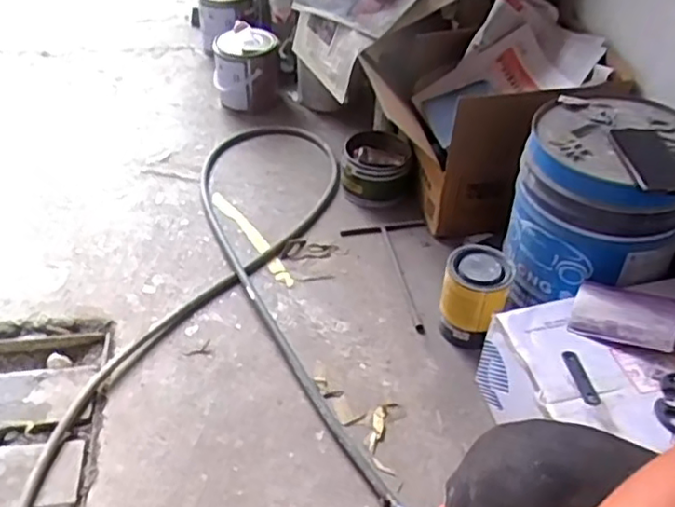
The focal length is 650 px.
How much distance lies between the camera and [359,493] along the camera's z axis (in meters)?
0.910

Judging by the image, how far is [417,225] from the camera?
54.46 inches

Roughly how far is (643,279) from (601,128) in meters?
0.244

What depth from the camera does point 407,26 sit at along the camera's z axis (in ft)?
4.394

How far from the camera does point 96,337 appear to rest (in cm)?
114.7

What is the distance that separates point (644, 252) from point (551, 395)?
287mm

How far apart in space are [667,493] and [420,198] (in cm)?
108.4

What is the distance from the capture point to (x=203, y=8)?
1866 millimetres

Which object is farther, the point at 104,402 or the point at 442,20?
the point at 442,20

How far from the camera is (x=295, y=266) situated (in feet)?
4.191

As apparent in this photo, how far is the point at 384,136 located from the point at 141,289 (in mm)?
636

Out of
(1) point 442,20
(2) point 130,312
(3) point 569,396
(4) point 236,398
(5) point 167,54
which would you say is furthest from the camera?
(5) point 167,54

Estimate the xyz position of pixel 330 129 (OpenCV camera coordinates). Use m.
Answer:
(-0.019, -0.311, 1.638)

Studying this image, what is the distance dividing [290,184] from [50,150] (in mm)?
577

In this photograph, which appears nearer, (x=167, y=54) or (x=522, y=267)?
(x=522, y=267)

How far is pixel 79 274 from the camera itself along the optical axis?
1.263 metres

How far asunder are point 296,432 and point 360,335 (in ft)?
0.752

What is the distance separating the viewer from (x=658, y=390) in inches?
33.60

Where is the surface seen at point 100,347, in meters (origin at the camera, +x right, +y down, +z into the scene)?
(-0.411, 0.162, 1.136)

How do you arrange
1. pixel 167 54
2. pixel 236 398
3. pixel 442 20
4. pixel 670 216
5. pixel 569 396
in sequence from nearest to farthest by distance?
pixel 569 396, pixel 670 216, pixel 236 398, pixel 442 20, pixel 167 54

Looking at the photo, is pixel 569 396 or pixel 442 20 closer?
pixel 569 396

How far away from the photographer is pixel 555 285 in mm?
1051

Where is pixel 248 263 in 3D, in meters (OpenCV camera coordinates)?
(-0.174, 0.019, 1.272)
